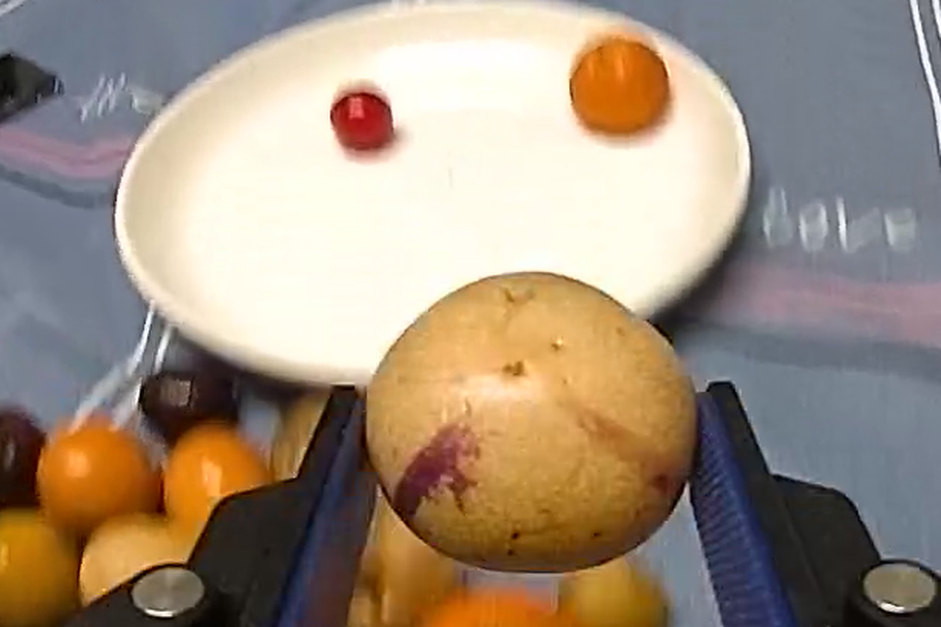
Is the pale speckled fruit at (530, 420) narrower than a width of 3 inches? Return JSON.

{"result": true}

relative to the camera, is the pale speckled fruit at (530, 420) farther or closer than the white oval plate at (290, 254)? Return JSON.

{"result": "closer"}

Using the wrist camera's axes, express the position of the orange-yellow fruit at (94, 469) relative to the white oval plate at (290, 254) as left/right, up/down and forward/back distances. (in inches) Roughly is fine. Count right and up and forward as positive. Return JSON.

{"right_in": -1, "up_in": -2, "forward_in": -5}

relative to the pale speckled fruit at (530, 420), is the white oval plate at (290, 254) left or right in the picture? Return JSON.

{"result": "left"}

